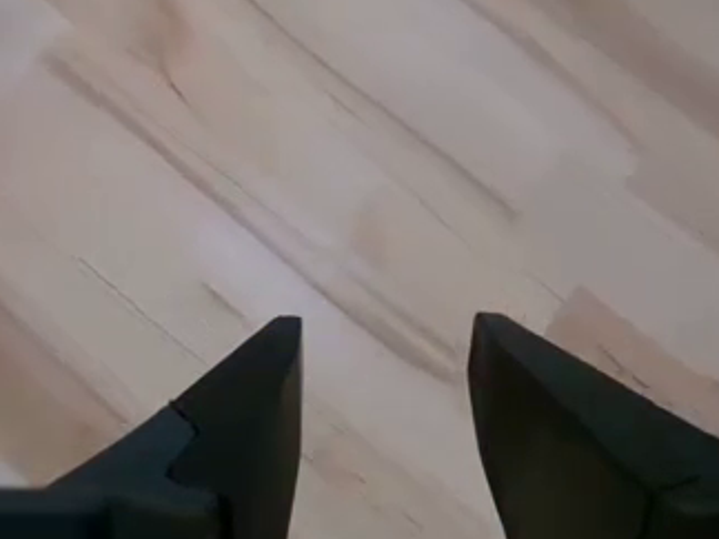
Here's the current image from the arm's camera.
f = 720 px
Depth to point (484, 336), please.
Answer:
about 9.9 cm
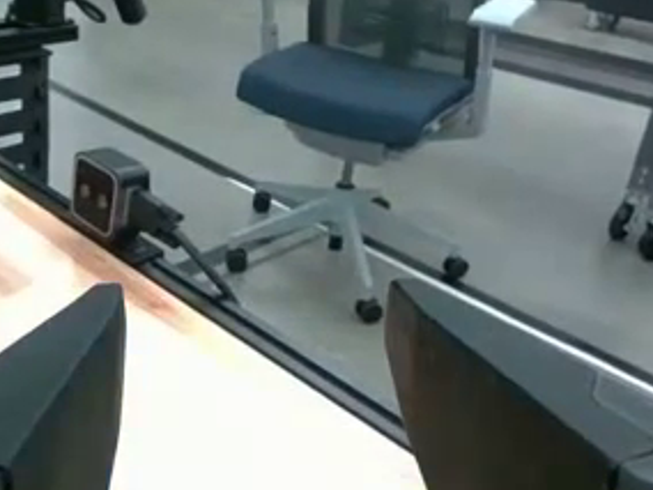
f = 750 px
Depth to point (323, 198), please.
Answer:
about 205.3 cm
